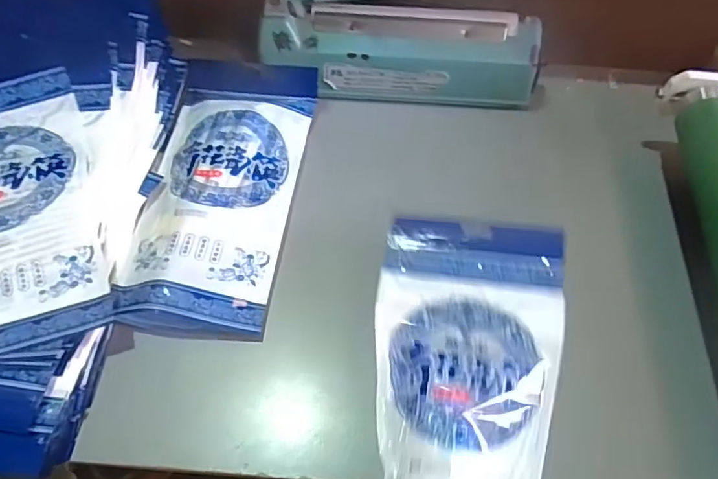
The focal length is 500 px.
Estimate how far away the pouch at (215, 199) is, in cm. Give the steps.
Endpoints: (245, 64), (183, 334)
Actual span ~ 27.7 cm
Apparent span = sqrt((245 - 183)**2 + (334 - 64)**2) = 277 px
Distance = focal length * actual span / apparent span = 500 * 27.7 / 277 = 50.0 cm
